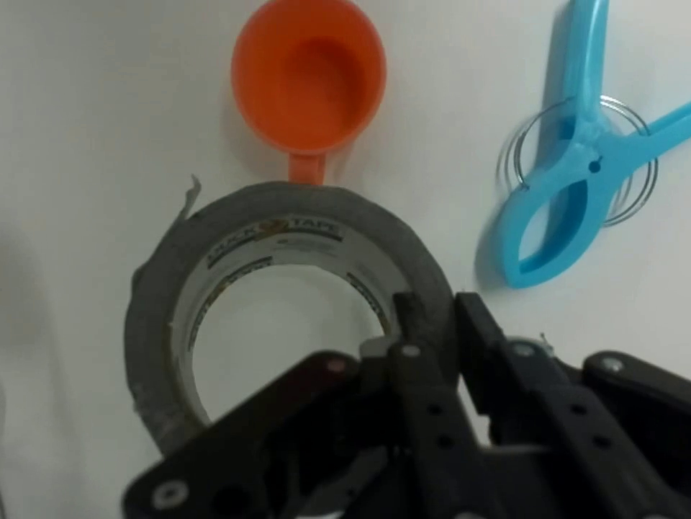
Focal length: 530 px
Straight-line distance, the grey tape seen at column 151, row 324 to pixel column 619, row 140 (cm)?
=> 18.8 centimetres
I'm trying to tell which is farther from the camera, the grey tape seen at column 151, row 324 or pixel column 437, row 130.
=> pixel column 437, row 130
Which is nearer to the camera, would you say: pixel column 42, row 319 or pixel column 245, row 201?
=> pixel column 245, row 201
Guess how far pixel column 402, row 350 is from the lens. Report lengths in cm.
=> 12.7 centimetres
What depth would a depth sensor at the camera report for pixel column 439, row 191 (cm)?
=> 24.1 centimetres
